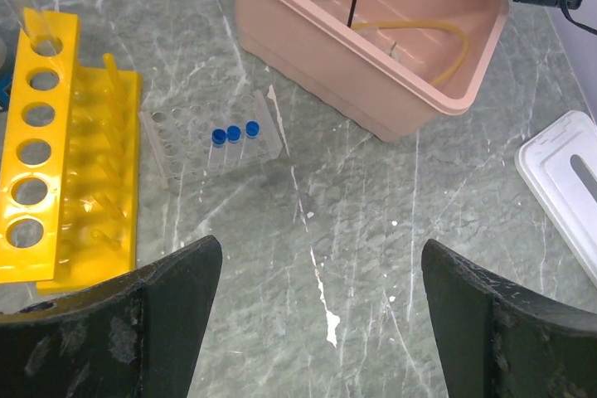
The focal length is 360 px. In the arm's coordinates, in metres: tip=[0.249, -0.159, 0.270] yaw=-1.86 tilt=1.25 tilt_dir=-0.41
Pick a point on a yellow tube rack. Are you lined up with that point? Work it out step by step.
Yellow tube rack: at (63, 157)
Spot straight below the gripper: (243, 292)
Gap right in the image ≈ -0.159 m
Gap up in the image ≈ 0.089 m
Image right, in the arm's axes = (cos(yaw), sin(yaw)) = (cos(-1.86), sin(-1.86)) = (-0.285, -0.958)
Image up, in the arm's axes = (-sin(yaw), cos(yaw)) = (0.958, -0.285)
Move = gap right × image right + gap up × image up = -0.159 × (-0.285, -0.958) + 0.089 × (0.958, -0.285) = (0.131, 0.127) m
Target = tip + move = (0.249, -0.159) + (0.131, 0.127) = (0.380, -0.032) m
Distance to move = √(0.131² + 0.127²) = 0.182 m
Lined up (within 0.02 m)? 0.182 ≥ 0.02, so no
